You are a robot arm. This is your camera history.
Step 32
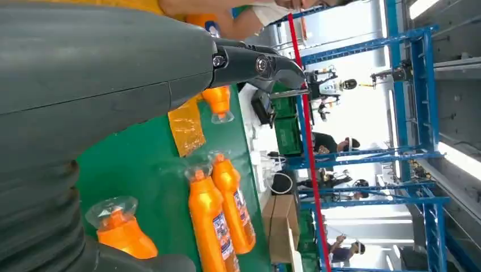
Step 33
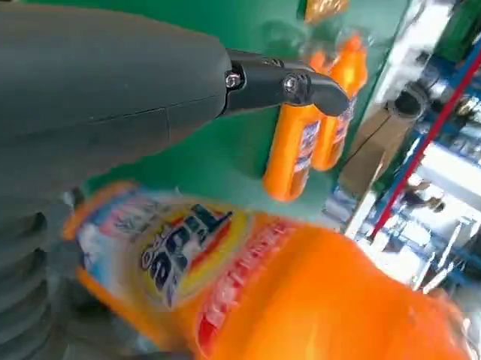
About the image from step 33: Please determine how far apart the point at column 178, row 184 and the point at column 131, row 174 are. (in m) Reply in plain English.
The direct distance between the point at column 178, row 184 and the point at column 131, row 174 works out to 0.089 m.
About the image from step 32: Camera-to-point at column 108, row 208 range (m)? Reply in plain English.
The depth at the point at column 108, row 208 is 0.312 m.
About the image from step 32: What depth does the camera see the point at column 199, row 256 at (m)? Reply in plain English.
The point at column 199, row 256 lies at roughly 0.543 m from the camera.
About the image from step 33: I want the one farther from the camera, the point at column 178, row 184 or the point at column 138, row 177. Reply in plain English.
Measured from the camera, the farther of the point at column 178, row 184 and the point at column 138, row 177 is the point at column 178, row 184.
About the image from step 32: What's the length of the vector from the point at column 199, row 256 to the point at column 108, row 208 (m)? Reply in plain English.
As the crow flies, the point at column 199, row 256 to the point at column 108, row 208 is 0.300 m.
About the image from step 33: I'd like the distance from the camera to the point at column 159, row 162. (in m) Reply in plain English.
The estimated depth of the point at column 159, row 162 from the camera is 0.395 m.
